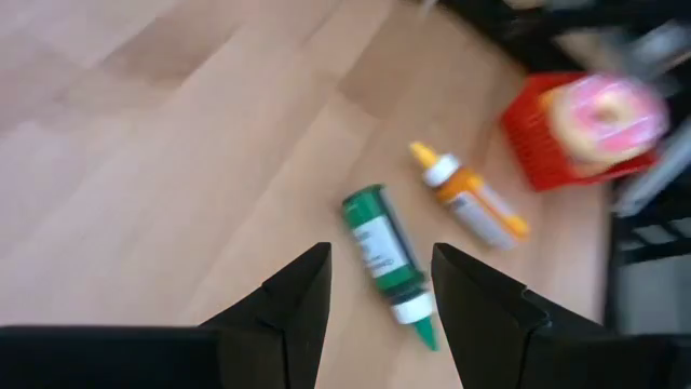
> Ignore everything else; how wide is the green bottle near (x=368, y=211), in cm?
3 cm
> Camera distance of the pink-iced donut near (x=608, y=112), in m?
0.30 m
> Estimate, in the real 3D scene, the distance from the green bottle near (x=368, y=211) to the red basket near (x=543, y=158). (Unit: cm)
20 cm
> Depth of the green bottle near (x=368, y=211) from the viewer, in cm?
24 cm
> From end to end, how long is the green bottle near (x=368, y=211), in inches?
5 in
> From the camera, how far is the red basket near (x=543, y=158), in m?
0.33 m
